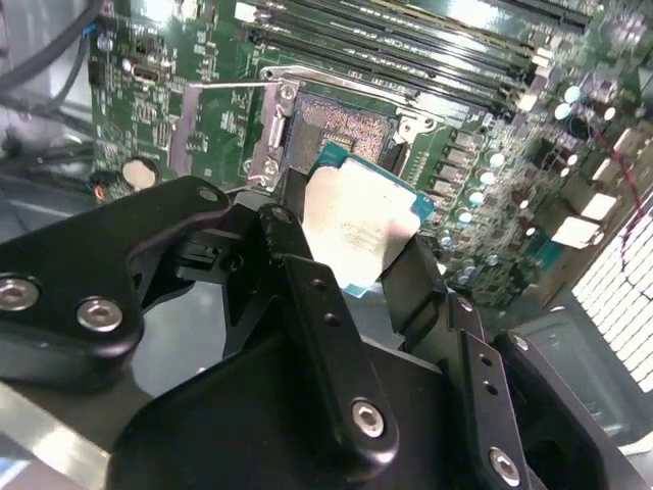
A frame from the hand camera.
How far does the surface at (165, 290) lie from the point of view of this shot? I'd estimate 9.9 centimeters.
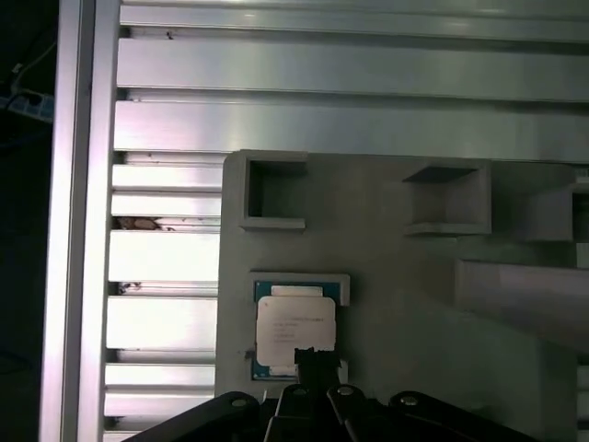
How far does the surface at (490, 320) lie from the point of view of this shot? I'd estimate 21.9 centimeters.
